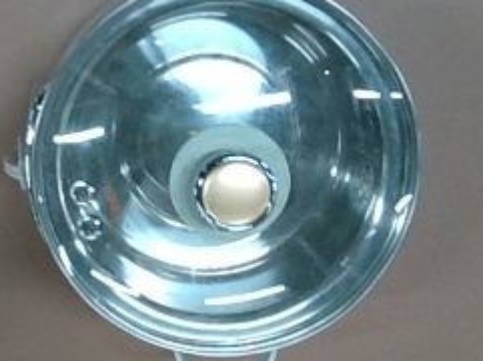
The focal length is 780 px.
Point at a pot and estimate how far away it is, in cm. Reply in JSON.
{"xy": [223, 181], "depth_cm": 48.8}
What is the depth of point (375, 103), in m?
0.543
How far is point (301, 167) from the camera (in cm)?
56.3
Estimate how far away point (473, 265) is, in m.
0.626
